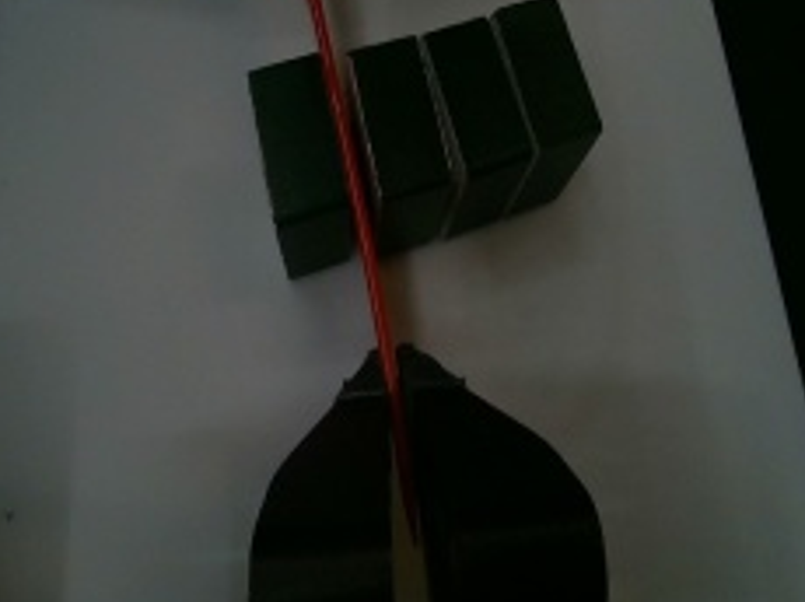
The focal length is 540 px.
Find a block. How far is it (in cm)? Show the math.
Location: (302, 159)
Edge pixels: (268, 173), (337, 159)
Span in pixels = sqrt((337 - 268)**2 + (173 - 159)**2) = 70 px
Actual span ~ 1.8 cm
Depth = focal length * actual span / span in pixels = 540 * 1.8 / 70 = 13.9 cm
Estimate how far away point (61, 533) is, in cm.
14.6
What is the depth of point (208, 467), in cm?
15.2
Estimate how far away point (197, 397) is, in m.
0.156
